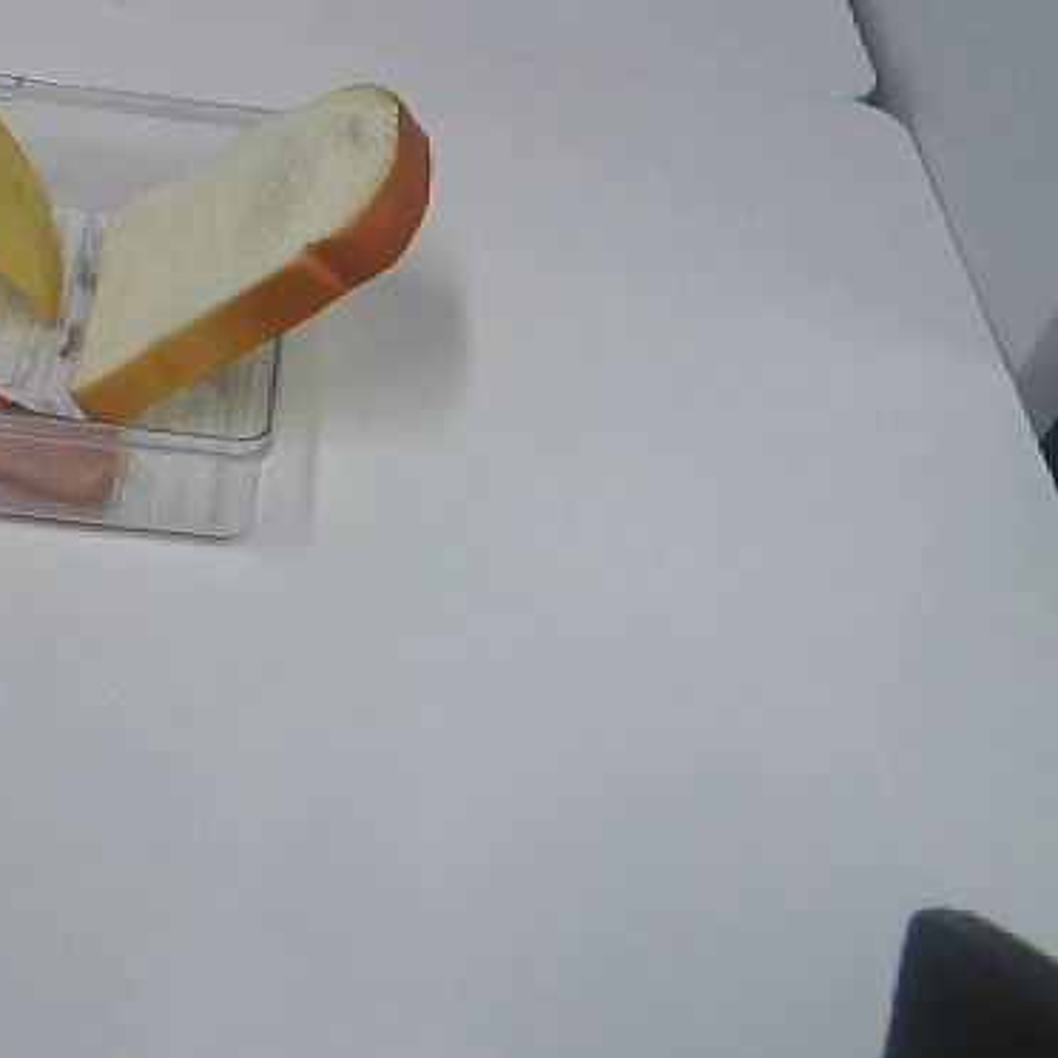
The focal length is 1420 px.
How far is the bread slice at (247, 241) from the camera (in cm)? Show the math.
Actual span ≈ 13.0 cm
Edges: (82, 343), (422, 135)
Apparent span = √((422 − 82)² + (343 − 135)²) = 399 px
Depth = focal length × actual span ÷ apparent span = 1420 × 13.0 ÷ 399 = 46.3 cm
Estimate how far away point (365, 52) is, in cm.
65.4
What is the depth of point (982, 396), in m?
0.534
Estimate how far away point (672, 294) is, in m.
0.559
